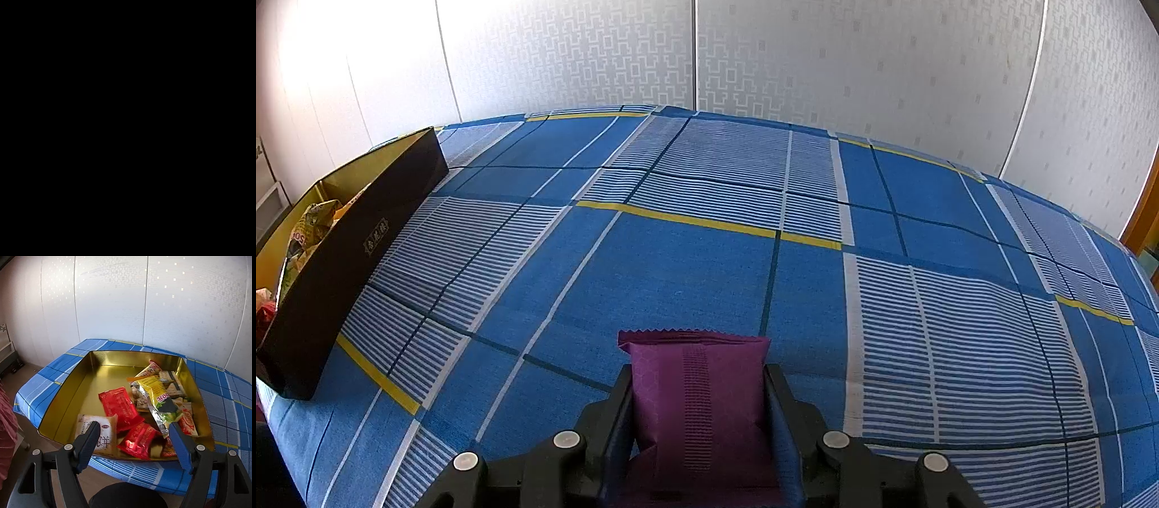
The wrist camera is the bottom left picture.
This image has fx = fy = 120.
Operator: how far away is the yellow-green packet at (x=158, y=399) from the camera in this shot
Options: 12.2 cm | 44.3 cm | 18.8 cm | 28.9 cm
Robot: 18.8 cm
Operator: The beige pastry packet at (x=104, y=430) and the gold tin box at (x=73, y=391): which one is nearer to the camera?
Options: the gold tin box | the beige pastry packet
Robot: the beige pastry packet
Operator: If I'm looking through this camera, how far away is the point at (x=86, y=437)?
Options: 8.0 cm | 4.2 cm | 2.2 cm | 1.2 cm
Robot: 8.0 cm
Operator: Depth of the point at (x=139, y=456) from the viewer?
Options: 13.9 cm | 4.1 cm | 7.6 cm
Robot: 13.9 cm
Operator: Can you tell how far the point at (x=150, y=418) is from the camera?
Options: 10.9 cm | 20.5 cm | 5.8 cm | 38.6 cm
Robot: 20.5 cm
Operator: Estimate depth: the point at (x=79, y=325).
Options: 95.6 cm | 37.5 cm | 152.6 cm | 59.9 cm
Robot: 59.9 cm
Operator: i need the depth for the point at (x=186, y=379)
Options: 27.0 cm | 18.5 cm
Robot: 27.0 cm
